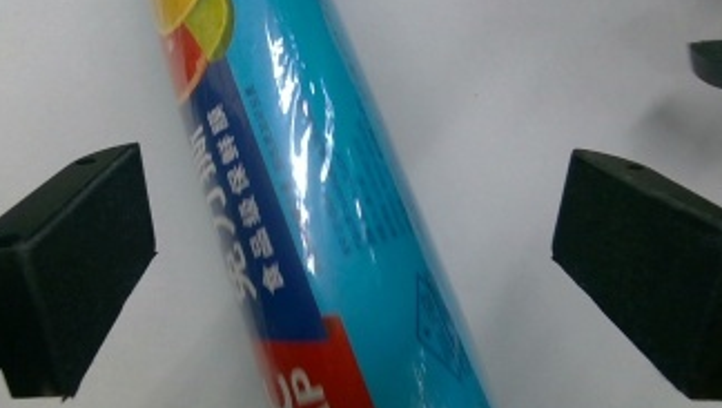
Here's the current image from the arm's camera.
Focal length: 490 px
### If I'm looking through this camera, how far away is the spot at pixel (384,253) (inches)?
4.6 inches

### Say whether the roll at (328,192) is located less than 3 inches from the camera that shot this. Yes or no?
no

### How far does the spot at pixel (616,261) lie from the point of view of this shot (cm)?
8.6 centimetres

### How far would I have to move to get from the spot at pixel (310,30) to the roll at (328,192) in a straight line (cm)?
4.6 centimetres

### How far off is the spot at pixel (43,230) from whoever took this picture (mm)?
62 millimetres

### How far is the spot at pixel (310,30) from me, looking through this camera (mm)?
129 millimetres

